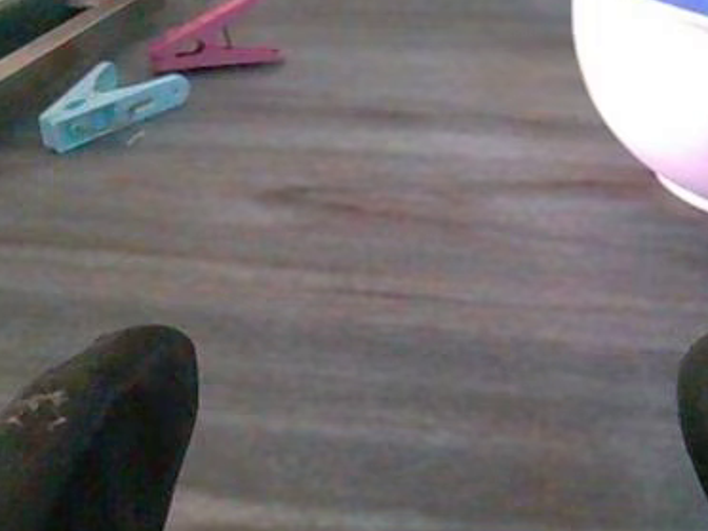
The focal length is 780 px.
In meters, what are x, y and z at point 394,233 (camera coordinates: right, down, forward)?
(0.011, -0.008, 0.205)

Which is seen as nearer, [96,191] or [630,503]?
[630,503]

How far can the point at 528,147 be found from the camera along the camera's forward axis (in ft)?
0.813

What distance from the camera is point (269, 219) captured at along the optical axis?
21.0 cm

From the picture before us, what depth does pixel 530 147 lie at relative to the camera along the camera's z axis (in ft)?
0.812

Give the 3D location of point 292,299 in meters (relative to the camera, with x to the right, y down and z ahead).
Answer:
(-0.014, 0.008, 0.181)

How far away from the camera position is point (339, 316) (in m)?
0.175

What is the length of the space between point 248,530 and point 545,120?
0.607ft

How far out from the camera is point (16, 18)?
30.4 cm

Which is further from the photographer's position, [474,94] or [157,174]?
[474,94]

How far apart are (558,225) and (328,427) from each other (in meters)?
0.095

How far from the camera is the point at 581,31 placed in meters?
0.207

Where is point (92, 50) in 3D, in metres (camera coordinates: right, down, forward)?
(-0.097, -0.079, 0.298)

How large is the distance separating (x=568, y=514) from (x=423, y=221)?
3.88 inches

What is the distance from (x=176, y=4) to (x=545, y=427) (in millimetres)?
295

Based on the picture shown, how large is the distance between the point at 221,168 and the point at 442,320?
0.307 feet

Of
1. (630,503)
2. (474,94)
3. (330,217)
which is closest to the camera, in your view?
(630,503)

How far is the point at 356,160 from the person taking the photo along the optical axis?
0.239m

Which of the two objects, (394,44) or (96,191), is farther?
(394,44)

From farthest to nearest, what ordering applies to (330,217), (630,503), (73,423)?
(330,217), (630,503), (73,423)

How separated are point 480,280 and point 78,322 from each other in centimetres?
9.3

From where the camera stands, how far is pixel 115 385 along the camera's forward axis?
0.253 ft

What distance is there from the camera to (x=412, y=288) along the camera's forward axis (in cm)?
18.4
